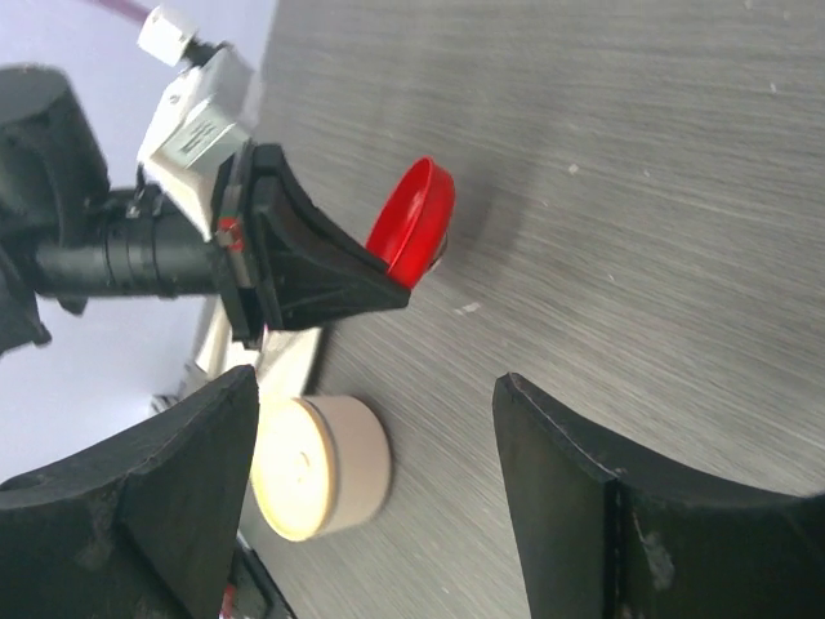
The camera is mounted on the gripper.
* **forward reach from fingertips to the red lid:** 17.7 centimetres.
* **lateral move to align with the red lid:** Right 2.9 centimetres.
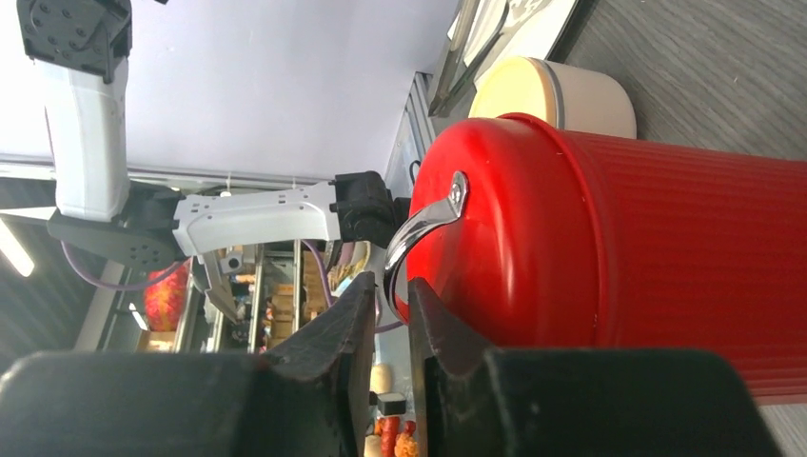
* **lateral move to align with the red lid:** Right 2.9 centimetres.
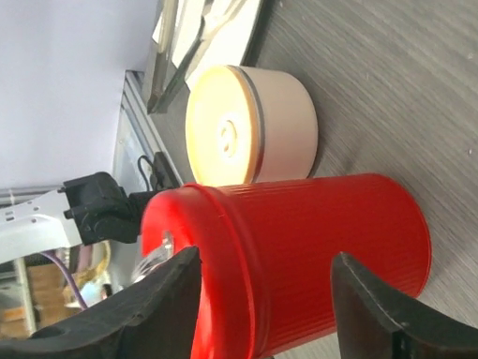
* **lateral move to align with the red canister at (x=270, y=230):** Right 0.2 centimetres.
